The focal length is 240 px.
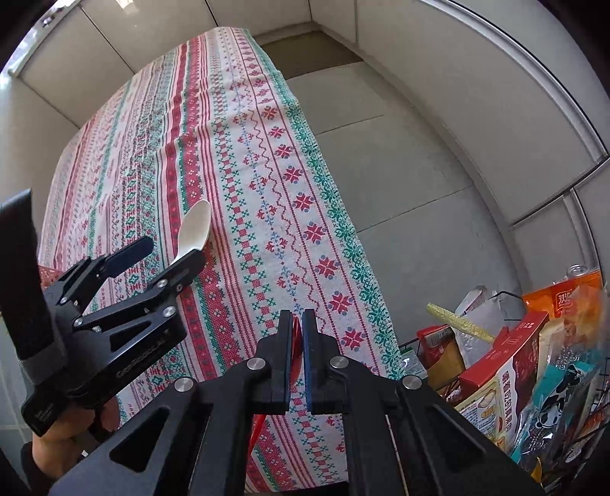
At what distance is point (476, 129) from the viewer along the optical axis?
335 millimetres

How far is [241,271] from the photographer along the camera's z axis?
7.40 inches

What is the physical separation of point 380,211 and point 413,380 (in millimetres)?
487

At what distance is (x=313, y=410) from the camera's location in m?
0.067

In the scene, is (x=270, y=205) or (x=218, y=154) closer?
(x=270, y=205)

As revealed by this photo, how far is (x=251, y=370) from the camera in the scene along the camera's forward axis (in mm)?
76

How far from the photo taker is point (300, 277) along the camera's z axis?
0.179 metres

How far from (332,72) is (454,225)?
653 mm

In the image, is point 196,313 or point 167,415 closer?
point 167,415

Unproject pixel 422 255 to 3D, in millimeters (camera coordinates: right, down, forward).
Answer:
(280, -4, 472)

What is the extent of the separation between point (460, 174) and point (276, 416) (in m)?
0.666

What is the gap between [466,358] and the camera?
0.905 feet

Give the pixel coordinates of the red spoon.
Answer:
[295, 337]

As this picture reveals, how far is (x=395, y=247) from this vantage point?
0.486 m

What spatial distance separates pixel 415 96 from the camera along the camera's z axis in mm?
483

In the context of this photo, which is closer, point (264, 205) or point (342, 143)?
point (264, 205)

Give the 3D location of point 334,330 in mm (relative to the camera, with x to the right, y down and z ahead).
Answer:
(27, 54, 166)

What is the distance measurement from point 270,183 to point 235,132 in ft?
0.271
